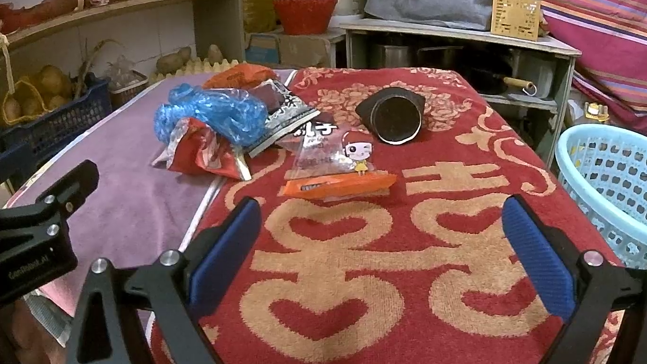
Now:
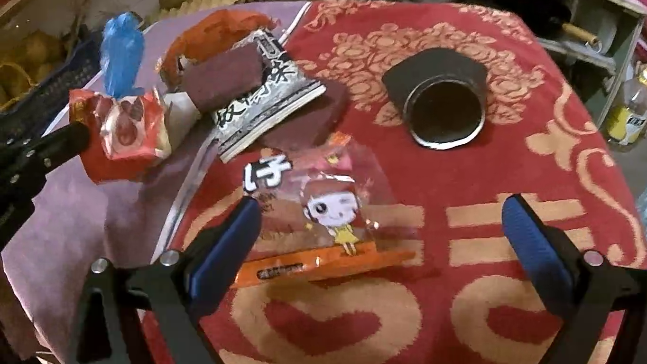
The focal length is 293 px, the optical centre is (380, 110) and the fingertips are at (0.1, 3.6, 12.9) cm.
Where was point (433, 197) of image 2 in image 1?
[393, 165]
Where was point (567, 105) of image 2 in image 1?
[488, 118]
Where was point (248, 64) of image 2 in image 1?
[268, 96]
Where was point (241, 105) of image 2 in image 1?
[264, 121]
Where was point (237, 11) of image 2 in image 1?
[252, 66]
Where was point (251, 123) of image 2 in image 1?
[272, 130]
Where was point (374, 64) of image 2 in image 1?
[349, 106]
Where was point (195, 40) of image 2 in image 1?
[220, 85]
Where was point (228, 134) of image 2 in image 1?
[255, 138]
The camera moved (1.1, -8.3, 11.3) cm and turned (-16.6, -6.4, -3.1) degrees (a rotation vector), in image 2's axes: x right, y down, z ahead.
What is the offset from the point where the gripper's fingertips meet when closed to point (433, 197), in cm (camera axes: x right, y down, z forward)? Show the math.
Match in image 1: (393, 165)
Lens distortion: small
Without the rotation = (393, 165) rotated by (16.6, 6.4, 3.1) degrees = (425, 81)
Disparity in y = 81 − 197 = -116 px
Pixels from centre = 81 − 110 = -29 px
Depth = (focal length × move down − pixels from centre × move ahead) ÷ disparity = (293 × (-8.3) − (-29) × 11.3) ÷ (-116) = (-2431.9 − (-327.7)) ÷ (-116) = -2104.2 ÷ (-116) = 18.1 cm
Right of the camera ≈ 3.5 cm
Down from the camera ≈ 5.6 cm
From the fingertips = (right, down, depth) − fingertips = (3.5, 5.6, 18.1) − (0.1, 3.6, 12.9) = (3.4, 2.0, 5.2) cm
Between the fingers? no
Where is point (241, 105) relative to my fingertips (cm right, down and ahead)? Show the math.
Match in image 1: (264, 121)
Lens distortion: small
Without the rotation = (264, 121) rotated by (16.6, 6.4, 3.1) degrees = (299, 30)
Disparity in y = 30 − 105 = -75 px
Pixels from centre = 30 − 110 = -80 px
Depth = (focal length × move down − pixels from centre × move ahead) ÷ disparity = (293 × (-8.3) − (-80) × 11.3) ÷ (-75) = (-2431.9 − (-904)) ÷ (-75) = -1527.9 ÷ (-75) = 20.4 cm
Right of the camera ≈ -10.5 cm
Down from the camera ≈ -0.4 cm
From the fingertips = (right, down, depth) − fingertips = (-10.5, -0.4, 20.4) − (0.1, 3.6, 12.9) = (-10.6, -4.0, 7.5) cm
Between the fingers? no
